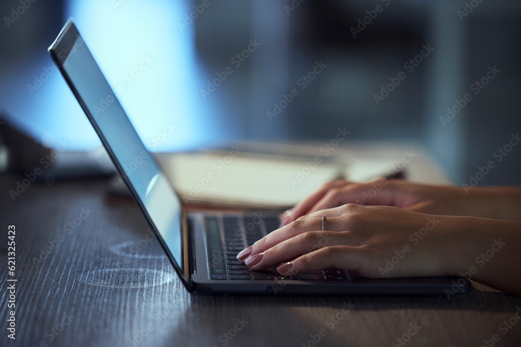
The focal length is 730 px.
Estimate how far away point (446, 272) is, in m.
0.513
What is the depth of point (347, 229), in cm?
53.3
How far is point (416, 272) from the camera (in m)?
0.509
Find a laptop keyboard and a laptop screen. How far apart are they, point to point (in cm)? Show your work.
Laptop keyboard: at (243, 238), depth ≈ 60.2 cm
Laptop screen: at (120, 139), depth ≈ 54.5 cm
Difference across the image ≈ 12.0 cm
Depth difference = 60.2 − 54.5 = 5.7 cm
Distance = √(difference across the image² + depth difference²) = √(12.0² + 5.7²) = 13.3 cm
